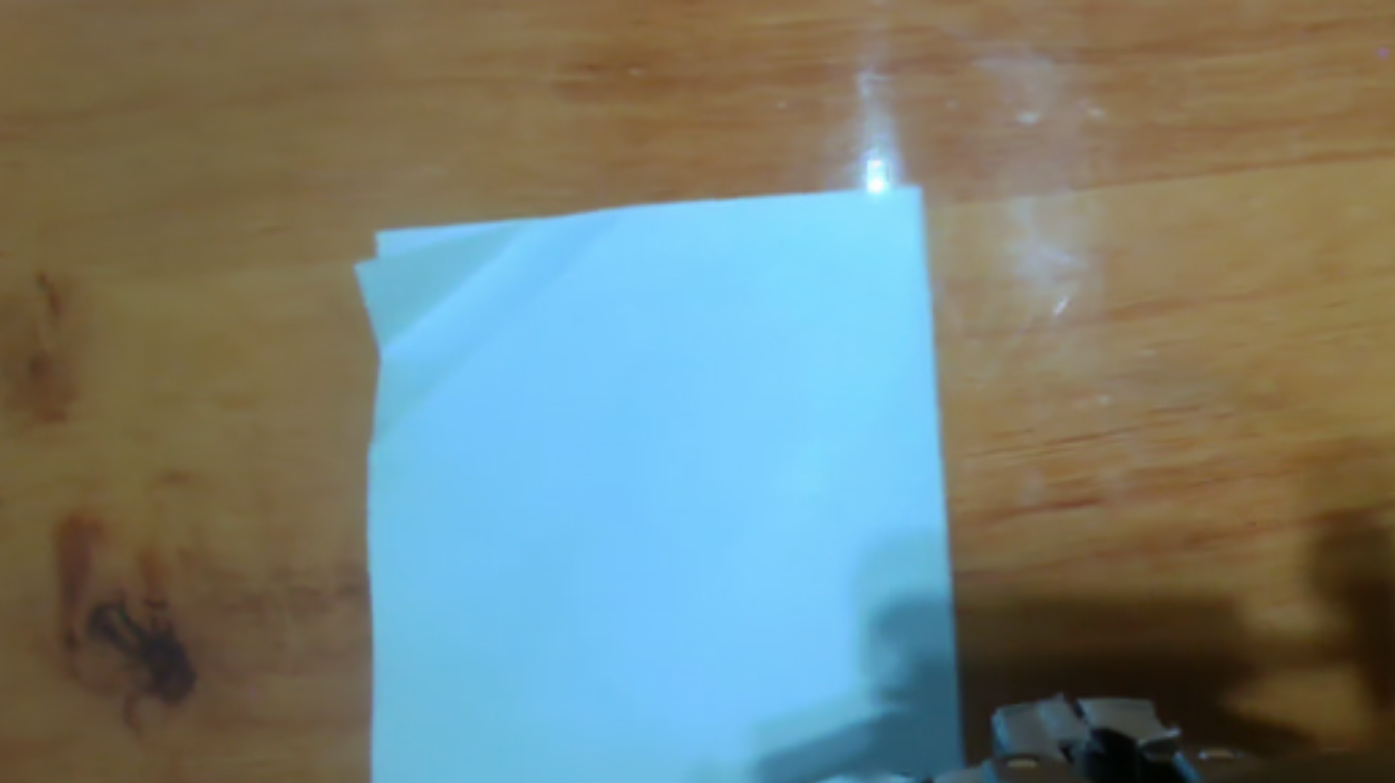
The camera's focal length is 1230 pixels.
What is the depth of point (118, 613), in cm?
33.9
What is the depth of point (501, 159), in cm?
33.2
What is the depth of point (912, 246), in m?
0.326
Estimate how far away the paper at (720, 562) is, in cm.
33.3
